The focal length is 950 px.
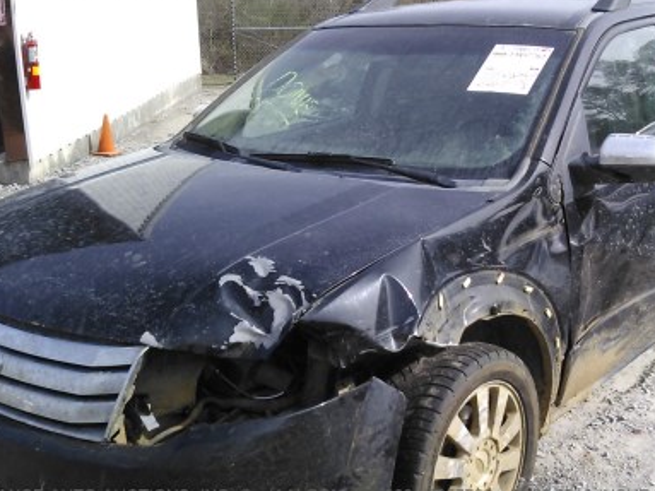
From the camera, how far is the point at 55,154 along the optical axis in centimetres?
1003

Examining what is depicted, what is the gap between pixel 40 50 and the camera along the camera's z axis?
9.67 meters

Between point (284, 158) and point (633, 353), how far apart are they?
5.84 ft

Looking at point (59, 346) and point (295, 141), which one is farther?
point (295, 141)

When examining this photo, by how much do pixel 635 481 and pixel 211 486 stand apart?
2090 mm

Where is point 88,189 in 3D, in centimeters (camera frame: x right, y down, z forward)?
(-91, -21, 365)

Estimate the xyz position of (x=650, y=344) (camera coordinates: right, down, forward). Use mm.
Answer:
(1489, 456, 4281)

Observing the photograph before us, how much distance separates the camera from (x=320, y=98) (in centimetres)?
405

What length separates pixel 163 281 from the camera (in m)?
2.75

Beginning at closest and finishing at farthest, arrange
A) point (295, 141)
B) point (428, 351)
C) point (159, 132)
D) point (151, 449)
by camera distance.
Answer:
point (151, 449) < point (428, 351) < point (295, 141) < point (159, 132)

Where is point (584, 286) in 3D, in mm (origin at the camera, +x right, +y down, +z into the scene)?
(966, 154, 3521)

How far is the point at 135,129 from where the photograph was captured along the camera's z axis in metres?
12.9

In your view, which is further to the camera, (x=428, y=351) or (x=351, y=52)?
(x=351, y=52)

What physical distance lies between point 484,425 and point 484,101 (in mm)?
1266

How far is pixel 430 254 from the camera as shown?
115 inches

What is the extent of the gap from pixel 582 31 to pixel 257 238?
1712 millimetres

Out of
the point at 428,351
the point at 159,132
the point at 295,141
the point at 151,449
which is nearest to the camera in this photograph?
the point at 151,449

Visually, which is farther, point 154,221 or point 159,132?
point 159,132

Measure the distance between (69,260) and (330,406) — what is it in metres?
0.98

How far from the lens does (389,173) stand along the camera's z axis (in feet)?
11.3

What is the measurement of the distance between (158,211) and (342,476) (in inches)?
46.0

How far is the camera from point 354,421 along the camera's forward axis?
8.53ft

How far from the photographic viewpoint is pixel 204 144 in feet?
13.4
